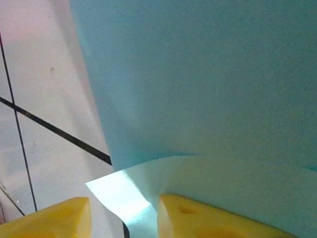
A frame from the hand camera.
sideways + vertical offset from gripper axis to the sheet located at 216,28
Right: 20 millimetres / up: 57 millimetres.
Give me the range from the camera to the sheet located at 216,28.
About 66 millimetres.
